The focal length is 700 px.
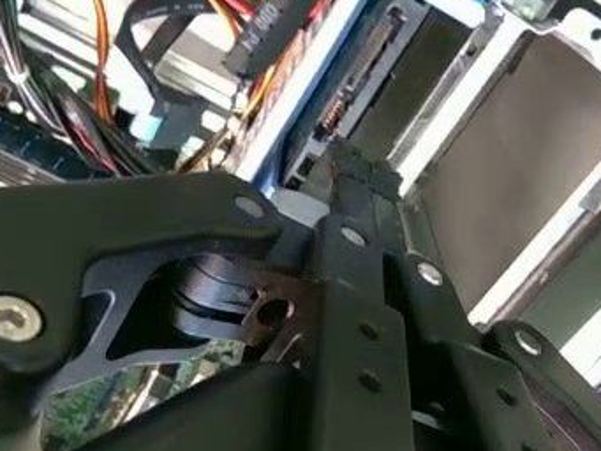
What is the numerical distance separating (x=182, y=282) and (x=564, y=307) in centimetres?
12.7

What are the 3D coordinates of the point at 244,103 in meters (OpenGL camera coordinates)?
(-0.022, 0.047, -0.272)

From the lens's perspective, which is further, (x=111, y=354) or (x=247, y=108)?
(x=247, y=108)

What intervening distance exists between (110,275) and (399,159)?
0.402 feet

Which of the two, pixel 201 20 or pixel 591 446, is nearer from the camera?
pixel 591 446

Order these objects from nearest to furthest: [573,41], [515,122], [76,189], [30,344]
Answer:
[30,344], [76,189], [573,41], [515,122]

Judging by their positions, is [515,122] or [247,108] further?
[515,122]

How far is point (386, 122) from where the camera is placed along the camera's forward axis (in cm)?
19.3

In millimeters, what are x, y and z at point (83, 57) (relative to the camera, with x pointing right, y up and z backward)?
(-103, 80, -331)

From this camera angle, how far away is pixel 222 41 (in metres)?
0.334

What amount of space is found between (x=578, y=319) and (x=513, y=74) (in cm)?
15.1

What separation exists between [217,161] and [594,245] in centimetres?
15.5

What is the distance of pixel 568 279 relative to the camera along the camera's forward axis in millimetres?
191

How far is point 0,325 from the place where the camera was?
6.9cm

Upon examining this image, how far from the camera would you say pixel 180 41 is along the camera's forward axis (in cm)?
33.5

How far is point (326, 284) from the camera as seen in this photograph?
97 millimetres

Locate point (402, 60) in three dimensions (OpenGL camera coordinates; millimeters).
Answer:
(27, 43, -185)

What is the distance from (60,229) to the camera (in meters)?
0.087

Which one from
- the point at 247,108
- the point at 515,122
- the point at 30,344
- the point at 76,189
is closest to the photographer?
the point at 30,344

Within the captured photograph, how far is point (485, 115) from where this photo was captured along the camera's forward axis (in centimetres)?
32.5

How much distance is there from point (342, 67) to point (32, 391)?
14.8cm

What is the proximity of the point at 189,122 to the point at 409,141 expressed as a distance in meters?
0.063

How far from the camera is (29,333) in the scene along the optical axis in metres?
0.070
